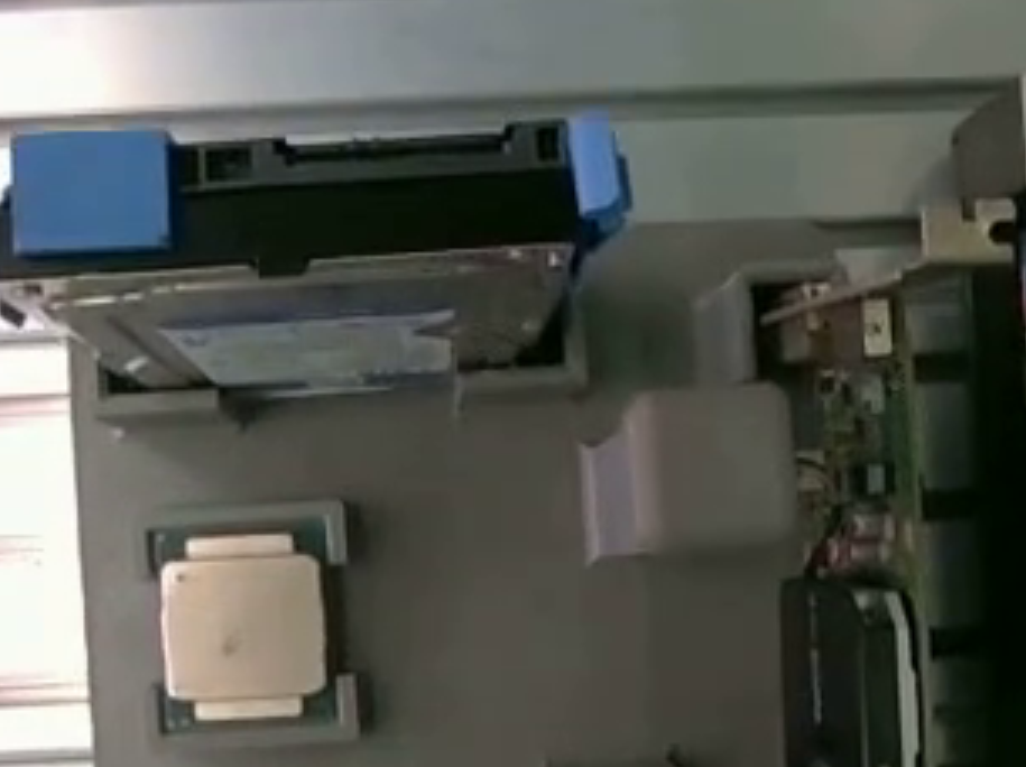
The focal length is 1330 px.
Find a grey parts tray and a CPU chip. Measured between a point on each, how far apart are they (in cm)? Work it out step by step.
Grey parts tray: at (475, 543), depth ≈ 37.1 cm
CPU chip: at (243, 627), depth ≈ 35.5 cm
Difference in the image plane ≈ 6.6 cm
Depth difference = 37.1 - 35.5 = 1.6 cm
Straight-line distance = sqrt(difference in the image plane^2 + depth difference^2) = sqrt(6.6^2 + 1.6^2) = 6.8 cm
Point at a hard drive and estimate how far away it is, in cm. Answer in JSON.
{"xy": [290, 253], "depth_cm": 22.4}
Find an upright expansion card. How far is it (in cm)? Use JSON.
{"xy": [862, 711], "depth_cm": 30.0}
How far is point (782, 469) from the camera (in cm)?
23.5
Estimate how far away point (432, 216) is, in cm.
22.4
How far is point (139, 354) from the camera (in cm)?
28.7
